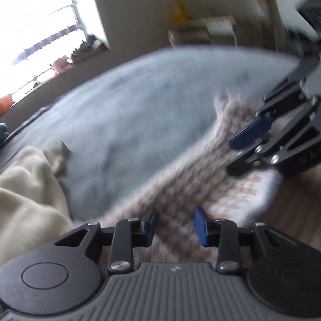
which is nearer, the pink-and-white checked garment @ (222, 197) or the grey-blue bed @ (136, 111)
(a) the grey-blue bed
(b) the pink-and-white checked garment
b
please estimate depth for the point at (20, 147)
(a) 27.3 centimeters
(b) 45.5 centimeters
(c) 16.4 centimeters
b
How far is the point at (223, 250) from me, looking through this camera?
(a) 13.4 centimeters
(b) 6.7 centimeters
b
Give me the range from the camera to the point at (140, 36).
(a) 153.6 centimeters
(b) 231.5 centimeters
a
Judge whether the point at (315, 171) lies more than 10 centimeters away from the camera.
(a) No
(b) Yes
b
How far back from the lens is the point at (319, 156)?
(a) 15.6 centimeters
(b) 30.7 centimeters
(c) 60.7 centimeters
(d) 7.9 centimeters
d
